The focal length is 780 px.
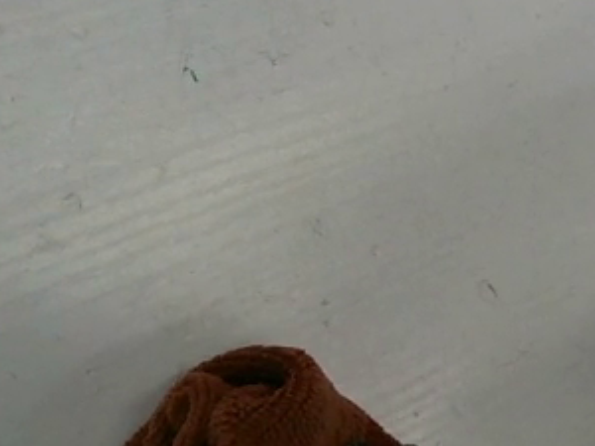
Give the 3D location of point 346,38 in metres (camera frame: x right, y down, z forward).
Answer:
(0.010, -0.037, 0.165)

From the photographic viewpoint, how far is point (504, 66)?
0.18m

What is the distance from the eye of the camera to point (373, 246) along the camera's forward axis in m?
0.16

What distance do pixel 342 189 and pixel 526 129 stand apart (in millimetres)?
48

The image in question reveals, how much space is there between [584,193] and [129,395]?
0.11 m

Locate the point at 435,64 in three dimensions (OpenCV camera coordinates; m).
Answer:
(0.030, -0.034, 0.171)

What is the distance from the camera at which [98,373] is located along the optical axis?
0.465 feet

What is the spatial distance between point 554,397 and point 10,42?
13.0cm

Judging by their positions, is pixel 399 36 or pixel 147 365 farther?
pixel 399 36

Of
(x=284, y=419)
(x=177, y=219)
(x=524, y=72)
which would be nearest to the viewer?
(x=284, y=419)

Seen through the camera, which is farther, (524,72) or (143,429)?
(524,72)

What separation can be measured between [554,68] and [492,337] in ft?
0.22

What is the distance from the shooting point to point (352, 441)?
141 mm

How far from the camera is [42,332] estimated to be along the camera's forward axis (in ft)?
0.46

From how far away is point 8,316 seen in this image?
0.456 feet

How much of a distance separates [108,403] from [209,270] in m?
0.03

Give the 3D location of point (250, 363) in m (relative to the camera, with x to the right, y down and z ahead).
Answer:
(-0.008, 0.026, 0.143)

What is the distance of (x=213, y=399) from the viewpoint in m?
0.14

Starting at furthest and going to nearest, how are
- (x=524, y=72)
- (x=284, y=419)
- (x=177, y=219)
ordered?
(x=524, y=72)
(x=177, y=219)
(x=284, y=419)

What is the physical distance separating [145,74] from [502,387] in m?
0.10

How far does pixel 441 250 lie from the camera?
0.543 ft

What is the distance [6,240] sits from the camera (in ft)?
0.46
